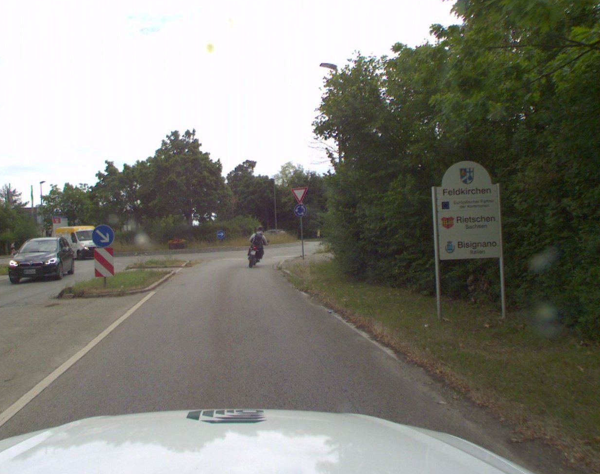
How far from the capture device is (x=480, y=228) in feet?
27.4

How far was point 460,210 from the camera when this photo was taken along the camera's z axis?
27.3ft

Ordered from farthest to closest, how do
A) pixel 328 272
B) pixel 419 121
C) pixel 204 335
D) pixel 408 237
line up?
pixel 328 272 > pixel 408 237 > pixel 419 121 > pixel 204 335

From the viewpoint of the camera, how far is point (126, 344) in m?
6.30

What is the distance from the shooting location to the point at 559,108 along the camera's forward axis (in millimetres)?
6430

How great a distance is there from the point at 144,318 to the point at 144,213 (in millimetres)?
36212

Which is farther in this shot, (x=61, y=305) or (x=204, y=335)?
(x=61, y=305)

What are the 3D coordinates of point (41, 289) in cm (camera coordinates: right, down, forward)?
(-822, 164, 1369)

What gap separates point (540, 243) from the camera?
843cm

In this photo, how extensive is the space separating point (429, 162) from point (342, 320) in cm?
552

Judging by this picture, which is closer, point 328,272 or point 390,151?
point 390,151

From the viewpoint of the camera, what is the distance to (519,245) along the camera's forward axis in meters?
8.87

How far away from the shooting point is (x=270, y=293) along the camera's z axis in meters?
11.8

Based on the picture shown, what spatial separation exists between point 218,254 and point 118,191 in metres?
13.3

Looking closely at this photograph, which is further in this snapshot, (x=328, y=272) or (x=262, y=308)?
(x=328, y=272)

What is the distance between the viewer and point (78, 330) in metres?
7.02

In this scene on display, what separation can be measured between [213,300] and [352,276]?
4904 millimetres

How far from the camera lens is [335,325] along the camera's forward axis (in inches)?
308

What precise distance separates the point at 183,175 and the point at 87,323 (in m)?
34.5

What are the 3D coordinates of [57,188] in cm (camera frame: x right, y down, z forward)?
(-3264, -636, 5817)

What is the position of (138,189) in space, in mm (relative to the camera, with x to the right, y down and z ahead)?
(-15569, -4473, 42648)

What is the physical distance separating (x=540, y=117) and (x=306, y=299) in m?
5.78

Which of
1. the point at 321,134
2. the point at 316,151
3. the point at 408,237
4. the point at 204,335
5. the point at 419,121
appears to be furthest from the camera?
the point at 316,151
